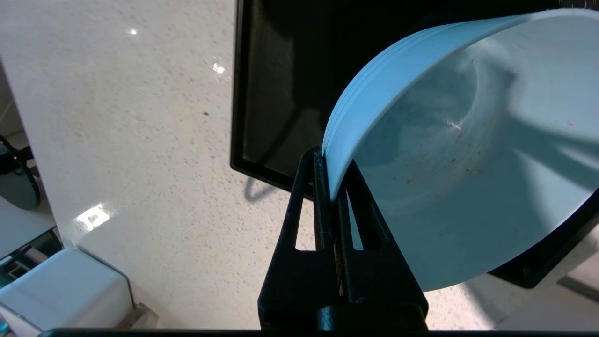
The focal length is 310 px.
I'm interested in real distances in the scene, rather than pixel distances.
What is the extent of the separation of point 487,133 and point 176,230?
362 mm

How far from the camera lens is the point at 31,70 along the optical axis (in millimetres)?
359

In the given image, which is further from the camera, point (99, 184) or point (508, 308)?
point (99, 184)

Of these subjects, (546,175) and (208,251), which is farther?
(208,251)

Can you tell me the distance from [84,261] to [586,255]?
66.5 cm

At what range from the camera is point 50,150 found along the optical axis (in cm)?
42.7

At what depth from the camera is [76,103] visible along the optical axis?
0.355m

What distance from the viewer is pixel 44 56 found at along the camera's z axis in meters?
0.338

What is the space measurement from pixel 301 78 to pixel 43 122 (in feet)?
1.254

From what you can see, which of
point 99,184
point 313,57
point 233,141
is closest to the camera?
point 313,57

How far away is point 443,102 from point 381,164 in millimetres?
45

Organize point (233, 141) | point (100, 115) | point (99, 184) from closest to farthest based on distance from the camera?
point (233, 141)
point (100, 115)
point (99, 184)

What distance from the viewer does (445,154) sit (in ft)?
0.551

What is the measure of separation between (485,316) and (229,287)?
29.4 centimetres

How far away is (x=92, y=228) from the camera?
487mm

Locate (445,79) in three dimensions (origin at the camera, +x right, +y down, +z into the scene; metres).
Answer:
(0.072, -0.047, 0.150)

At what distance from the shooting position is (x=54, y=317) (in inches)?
17.56

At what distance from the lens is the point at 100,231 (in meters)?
0.479

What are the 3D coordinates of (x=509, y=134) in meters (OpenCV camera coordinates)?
(0.103, -0.020, 0.148)

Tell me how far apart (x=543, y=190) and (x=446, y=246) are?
0.051 meters

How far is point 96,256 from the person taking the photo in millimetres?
533

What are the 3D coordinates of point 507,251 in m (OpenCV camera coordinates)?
(0.100, 0.037, 0.145)

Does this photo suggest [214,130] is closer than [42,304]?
Yes
